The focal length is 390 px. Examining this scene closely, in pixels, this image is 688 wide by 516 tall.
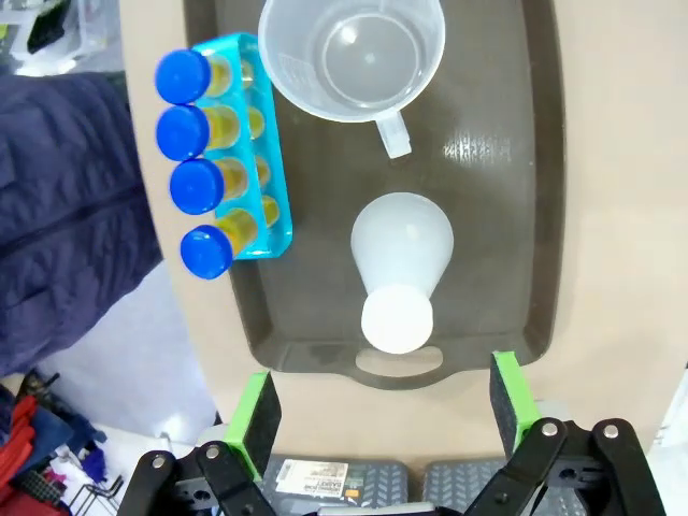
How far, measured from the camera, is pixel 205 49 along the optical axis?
0.238 metres

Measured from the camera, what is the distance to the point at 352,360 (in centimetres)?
37.2

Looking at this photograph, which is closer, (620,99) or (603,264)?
(620,99)

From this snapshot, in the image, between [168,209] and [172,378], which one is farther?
[172,378]

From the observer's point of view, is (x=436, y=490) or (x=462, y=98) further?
(x=436, y=490)

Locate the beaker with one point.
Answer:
[349,55]

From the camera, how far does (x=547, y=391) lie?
0.376 metres

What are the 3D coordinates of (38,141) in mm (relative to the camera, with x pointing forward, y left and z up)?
(307, 328, 131)

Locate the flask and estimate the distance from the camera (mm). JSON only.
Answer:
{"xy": [400, 259], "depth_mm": 228}

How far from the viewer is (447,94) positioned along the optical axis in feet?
0.907

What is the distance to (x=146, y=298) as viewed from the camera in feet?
5.171

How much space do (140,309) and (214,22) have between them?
162.2cm

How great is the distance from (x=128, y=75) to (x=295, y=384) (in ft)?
1.212

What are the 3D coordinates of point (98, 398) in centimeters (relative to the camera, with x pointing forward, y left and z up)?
(197.1, 153.1, -82.7)

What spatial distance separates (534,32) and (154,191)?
0.368 metres

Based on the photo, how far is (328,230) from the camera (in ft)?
1.103

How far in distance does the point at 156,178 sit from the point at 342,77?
7.97 inches

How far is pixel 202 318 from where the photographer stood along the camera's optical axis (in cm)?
40.3

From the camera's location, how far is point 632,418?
14.81 inches
